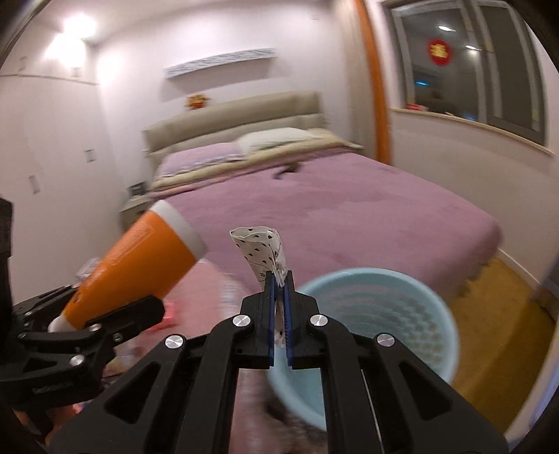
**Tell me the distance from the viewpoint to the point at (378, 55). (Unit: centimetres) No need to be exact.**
151 centimetres

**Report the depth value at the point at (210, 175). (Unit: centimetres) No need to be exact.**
153 centimetres

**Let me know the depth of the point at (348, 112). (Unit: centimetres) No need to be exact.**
235 centimetres

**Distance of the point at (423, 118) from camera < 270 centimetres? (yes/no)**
yes

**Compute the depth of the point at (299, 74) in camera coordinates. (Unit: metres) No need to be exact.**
2.03 metres

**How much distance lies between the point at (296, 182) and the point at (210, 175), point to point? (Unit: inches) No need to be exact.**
27 inches

